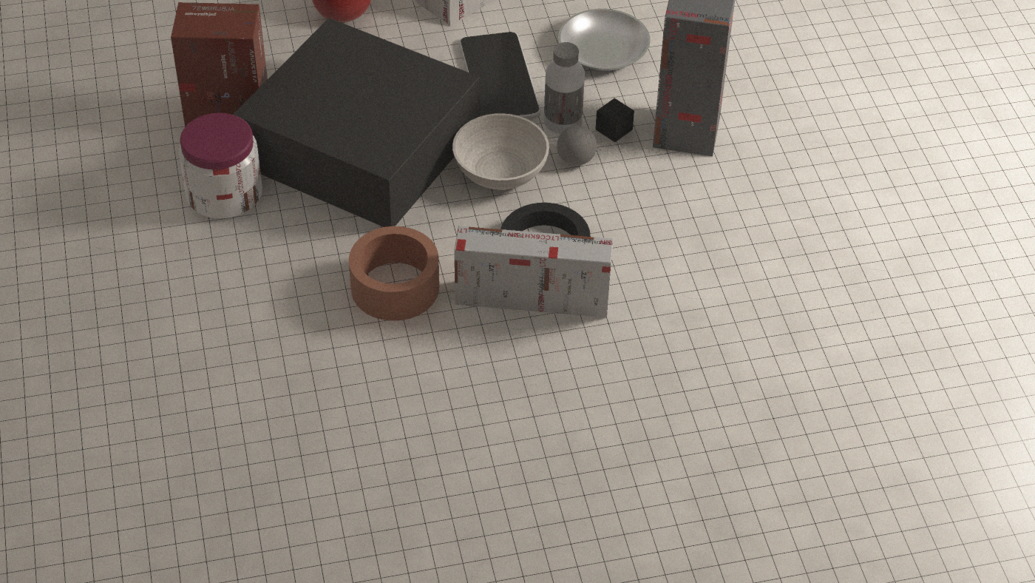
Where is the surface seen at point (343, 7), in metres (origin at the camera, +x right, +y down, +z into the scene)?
(-0.221, -0.361, 2.386)

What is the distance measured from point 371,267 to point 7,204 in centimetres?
44.3

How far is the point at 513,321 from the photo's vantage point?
82.42 inches

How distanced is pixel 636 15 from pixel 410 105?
39.7 centimetres

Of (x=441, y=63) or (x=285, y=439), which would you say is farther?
(x=441, y=63)

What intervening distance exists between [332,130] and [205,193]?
6.39 inches

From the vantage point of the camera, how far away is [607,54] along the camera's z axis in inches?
94.17

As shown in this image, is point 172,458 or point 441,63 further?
point 441,63

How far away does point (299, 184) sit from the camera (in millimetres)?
2216

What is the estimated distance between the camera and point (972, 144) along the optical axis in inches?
90.39

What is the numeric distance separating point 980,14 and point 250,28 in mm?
961

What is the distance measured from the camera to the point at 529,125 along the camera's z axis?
225.2 centimetres

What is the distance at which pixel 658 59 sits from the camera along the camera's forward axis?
239.3 centimetres

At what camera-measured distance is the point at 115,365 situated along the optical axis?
204.3cm

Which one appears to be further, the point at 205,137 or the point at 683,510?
the point at 205,137

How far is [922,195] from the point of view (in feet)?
7.335

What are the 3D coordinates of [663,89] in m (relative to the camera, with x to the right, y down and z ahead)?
(0.172, -0.238, 2.211)
